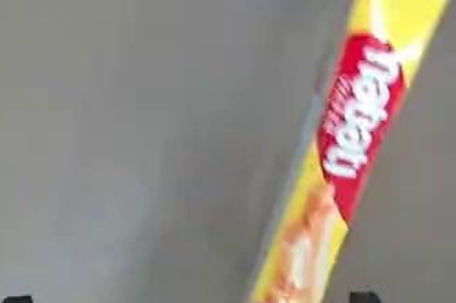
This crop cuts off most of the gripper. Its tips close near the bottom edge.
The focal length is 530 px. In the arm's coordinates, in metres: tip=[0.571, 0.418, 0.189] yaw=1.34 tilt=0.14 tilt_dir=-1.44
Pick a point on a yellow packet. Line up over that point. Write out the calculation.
Yellow packet: pixel (396, 10)
Spot straight below the gripper: (248, 154)
Error right in the image ≈ 0.068 m
Error up in the image ≈ 0.084 m
Image right, in the arm's axes = (cos(yaw), sin(yaw)) = (cos(1.34), sin(1.34)) = (0.229, 0.973)
Image up, in the arm's axes = (-sin(yaw), cos(yaw)) = (-0.973, 0.229)
Move = error right × image right + error up × image up = 0.068 × (0.229, 0.973) + 0.084 × (-0.973, 0.229) = (-0.066, 0.085) m
Target = tip + move = (0.571, 0.418) + (-0.066, 0.085) = (0.505, 0.503) m
Distance to move = √((-0.066)² + 0.085²) = 0.108 m
Lined up already (within 0.02 m)? 0.108 ≥ 0.02, so no
